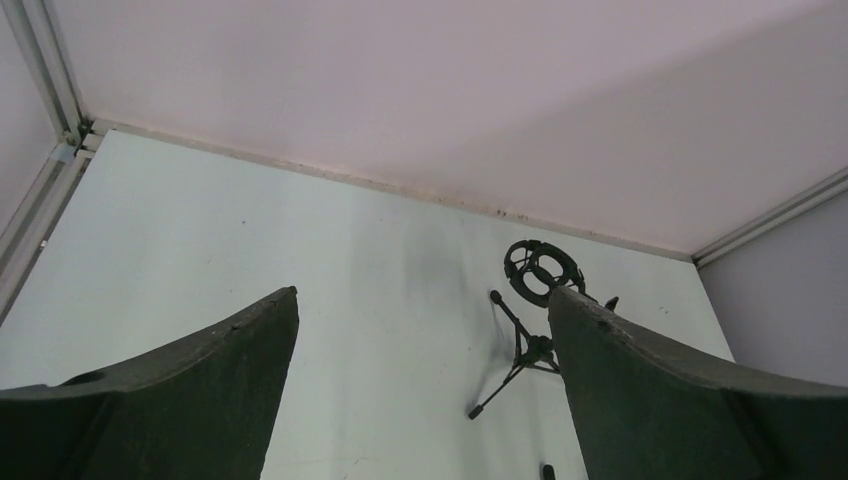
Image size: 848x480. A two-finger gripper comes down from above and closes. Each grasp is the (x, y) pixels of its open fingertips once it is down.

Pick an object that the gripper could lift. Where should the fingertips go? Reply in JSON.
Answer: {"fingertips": [[509, 334], [548, 372]]}

